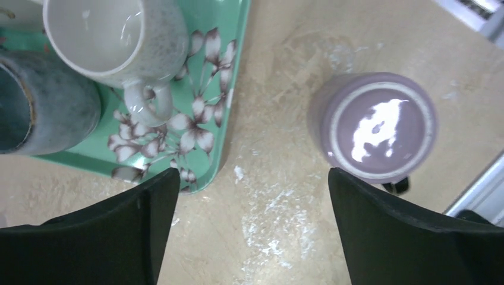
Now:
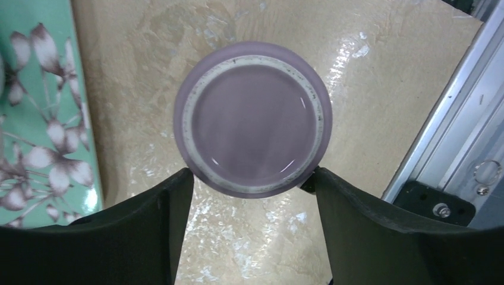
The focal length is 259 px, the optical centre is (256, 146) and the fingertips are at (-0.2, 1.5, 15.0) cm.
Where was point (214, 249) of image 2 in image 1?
[285, 227]
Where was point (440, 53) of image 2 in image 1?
out of view
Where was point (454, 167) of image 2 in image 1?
out of view
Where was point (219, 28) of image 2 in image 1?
[342, 55]
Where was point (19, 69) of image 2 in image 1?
[190, 55]
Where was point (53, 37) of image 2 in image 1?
[221, 38]
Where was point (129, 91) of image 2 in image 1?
[260, 87]
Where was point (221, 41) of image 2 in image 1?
[341, 65]
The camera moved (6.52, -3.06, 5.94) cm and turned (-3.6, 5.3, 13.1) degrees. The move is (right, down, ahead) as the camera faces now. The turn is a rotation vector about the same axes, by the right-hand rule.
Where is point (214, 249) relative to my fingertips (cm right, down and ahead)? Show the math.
Match in image 1: (285, 227)
Lens distortion: small
With the camera's turn undone = (285, 227) rotated by (3.6, -5.3, -13.1) degrees = (276, 203)
Shift in x = 276 - 214 = 62 px
Pixels from centre = 276 - 256 = 20 px
Depth = (focal length * move right - pixels from centre * move ahead) / shift = (259 * 6.52 - 20 * 5.94) / 62 = (1688.68 - 118.8) / 62 = 1569.88 / 62 = 25.3 cm
Right of the camera = (x - centre x) * depth / focal length = (214 - 256) * 25.3 / 259 = -4.1 cm
Down from the camera = (y - centre y) * depth / focal length = (249 - 146) * 25.3 / 259 = 10.1 cm
From the fingertips = (right, down, depth) - fingertips = (-4.1, 10.1, 25.3) - (-0.2, 1.5, 15.0) = (-3.9, 8.6, 10.3) cm
Between the fingers? no
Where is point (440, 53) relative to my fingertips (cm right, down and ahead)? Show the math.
Match in image 1: out of view, so can't triangulate
Estimated depth: about 20.5 cm
Right of the camera: about 14.7 cm
Down from the camera: about -7.5 cm
From the fingertips = (right, down, depth) - fingertips = (14.7, -7.5, 20.5) - (-0.2, 1.5, 15.0) = (14.9, -9.0, 5.5) cm
Between the fingers? no
